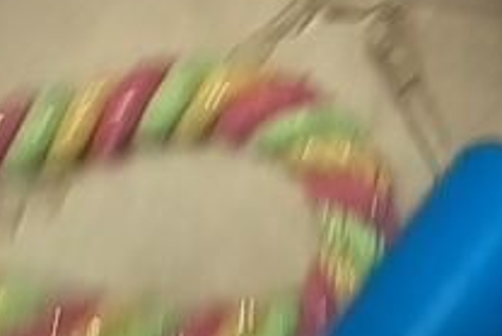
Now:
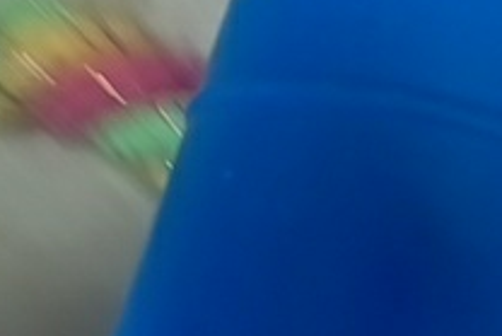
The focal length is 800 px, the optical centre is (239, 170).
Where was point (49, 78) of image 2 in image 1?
[224, 107]
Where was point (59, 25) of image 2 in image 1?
[227, 75]
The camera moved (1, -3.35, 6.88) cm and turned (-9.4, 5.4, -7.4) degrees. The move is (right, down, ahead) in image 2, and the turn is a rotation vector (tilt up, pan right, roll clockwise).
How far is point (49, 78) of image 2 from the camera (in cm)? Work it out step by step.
Match in image 1: (224, 107)
Lens distortion: small
Without the rotation = (224, 107) rotated by (9.4, -5.4, 7.4) degrees = (164, -35)
Parallax in x = 164 - 49 = 115 px
Pixels from centre = 164 - 239 = -75 px
Depth = (focal length × move right - pixels from centre × move ahead) / parallax = (800 × 1 - (-75) × 6.88) / 115 = (800 - (-516)) / 115 = 1316 / 115 = 11.4 cm
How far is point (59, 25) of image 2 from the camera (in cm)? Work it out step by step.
Match in image 1: (227, 75)
Lens distortion: small
Without the rotation = (227, 75) rotated by (9.4, -5.4, 7.4) degrees = (171, -68)
Parallax in x = 171 - 59 = 112 px
Pixels from centre = 171 - 239 = -68 px
Depth = (focal length × move right - pixels from centre × move ahead) / parallax = (800 × 1 - (-68) × 6.88) / 112 = (800 - (-467.84)) / 112 = 1267.84 / 112 = 11.3 cm
